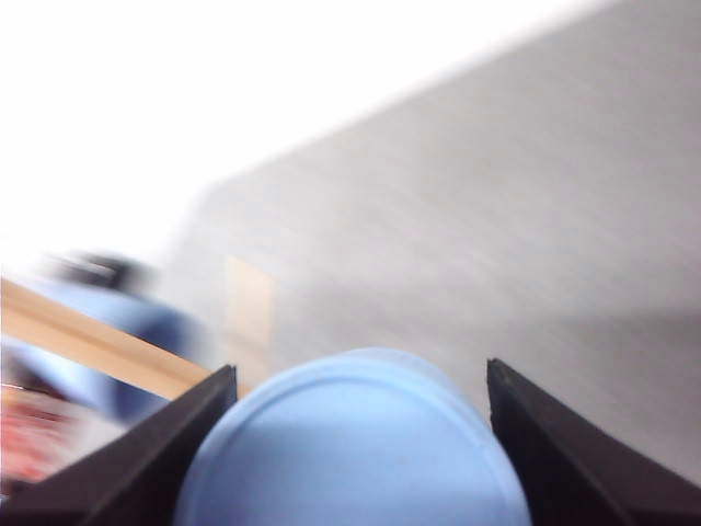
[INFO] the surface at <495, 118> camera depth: 0.548 metres
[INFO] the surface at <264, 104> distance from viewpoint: 0.837 metres
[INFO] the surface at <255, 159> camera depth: 0.978 metres
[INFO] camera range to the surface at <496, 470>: 0.078 metres
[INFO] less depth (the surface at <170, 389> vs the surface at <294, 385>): the surface at <294, 385>
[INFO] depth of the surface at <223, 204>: 0.981 metres
